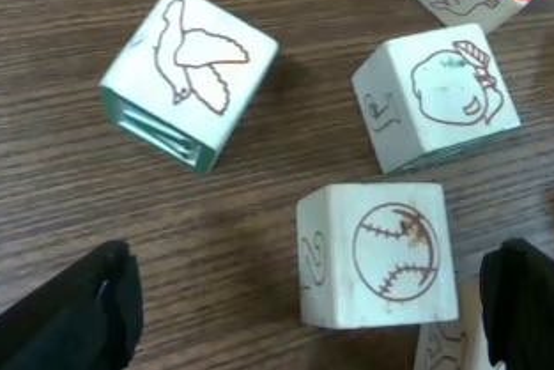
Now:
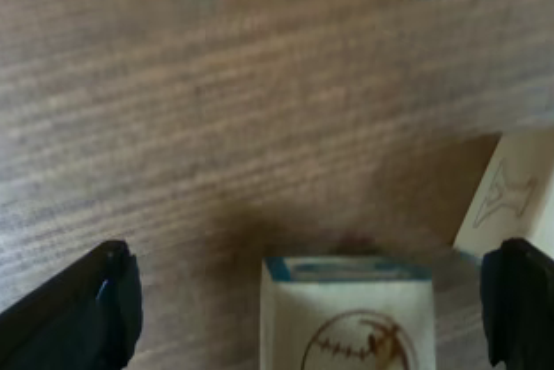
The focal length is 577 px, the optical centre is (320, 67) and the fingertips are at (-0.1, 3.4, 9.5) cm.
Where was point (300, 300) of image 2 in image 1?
out of view
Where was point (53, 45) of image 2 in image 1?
[60, 219]
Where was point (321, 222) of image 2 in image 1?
out of view
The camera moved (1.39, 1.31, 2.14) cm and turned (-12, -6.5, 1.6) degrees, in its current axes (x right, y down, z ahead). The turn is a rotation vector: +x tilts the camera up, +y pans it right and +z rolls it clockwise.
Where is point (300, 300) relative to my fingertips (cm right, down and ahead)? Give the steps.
Match in image 1: out of view, so can't triangulate
Depth ≈ 9.6 cm
Right of the camera = (x - centre x) × depth / focal length = (300 - 320) × 9.6 / 577 = -0.3 cm
Down from the camera = (y - centre y) × depth / focal length = (300 - 67) × 9.6 / 577 = 3.9 cm
Offset = (right, down, depth) - fingertips = (-0.3, 3.9, 9.6) - (-0.1, 3.4, 9.5) = (-0.2, 0.5, 0.1) cm
Between the fingers? yes
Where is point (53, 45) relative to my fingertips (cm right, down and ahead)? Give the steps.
Match in image 1: (60, 219)
Lens distortion: small
Without the rotation = (60, 219) rotated by (12, 6.5, -1.6) degrees = (145, 97)
Disparity in x = 145 - 53 = 92 px
Pixels from centre = 145 - 320 = -175 px
Depth = (focal length × move right - pixels from centre × move ahead) / disparity = (577 × 1.39 - (-175) × 2.14) / 92 = (802.03 - (-374.5)) / 92 = 1176.53 / 92 = 12.8 cm
Right of the camera = (x - centre x) × depth / focal length = (53 - 320) × 12.8 / 577 = -5.9 cm
Down from the camera = (y - centre y) × depth / focal length = (45 - 67) × 12.8 / 577 = -0.5 cm
Offset = (right, down, depth) - fingertips = (-5.9, -0.5, 12.8) - (-0.1, 3.4, 9.5) = (-5.8, -3.9, 3.3) cm
Between the fingers? no
